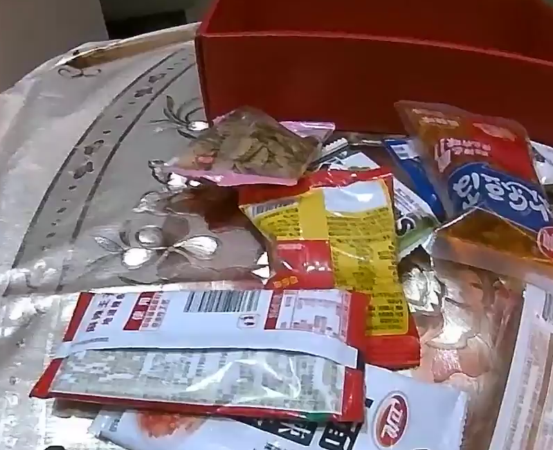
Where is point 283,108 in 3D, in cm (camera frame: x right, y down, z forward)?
(0.5, -7.7, 33.2)

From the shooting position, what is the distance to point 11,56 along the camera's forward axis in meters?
0.48

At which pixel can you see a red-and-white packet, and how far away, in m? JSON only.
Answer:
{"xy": [205, 349], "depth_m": 0.192}

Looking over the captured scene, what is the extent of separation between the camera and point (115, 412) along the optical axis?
0.19m

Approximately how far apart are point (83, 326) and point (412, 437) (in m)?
0.15

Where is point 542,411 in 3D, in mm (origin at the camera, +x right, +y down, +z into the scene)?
(113, 71, 184)

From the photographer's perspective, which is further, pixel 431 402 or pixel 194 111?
pixel 194 111

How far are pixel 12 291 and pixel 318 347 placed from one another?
0.17 meters

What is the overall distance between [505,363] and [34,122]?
1.163ft

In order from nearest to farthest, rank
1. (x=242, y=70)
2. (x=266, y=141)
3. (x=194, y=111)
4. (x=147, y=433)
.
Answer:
1. (x=147, y=433)
2. (x=266, y=141)
3. (x=242, y=70)
4. (x=194, y=111)

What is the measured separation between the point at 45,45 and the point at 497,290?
57.5 centimetres

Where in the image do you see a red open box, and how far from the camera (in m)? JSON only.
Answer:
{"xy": [407, 60], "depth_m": 0.301}

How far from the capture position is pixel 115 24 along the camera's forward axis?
0.97 m

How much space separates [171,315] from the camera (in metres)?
0.21

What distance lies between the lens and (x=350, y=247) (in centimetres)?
22.7

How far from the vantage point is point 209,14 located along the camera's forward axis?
0.33 meters

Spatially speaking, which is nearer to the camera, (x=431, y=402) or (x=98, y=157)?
(x=431, y=402)

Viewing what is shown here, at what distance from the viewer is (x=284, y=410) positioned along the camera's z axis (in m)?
0.17

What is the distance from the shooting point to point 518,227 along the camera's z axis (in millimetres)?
228
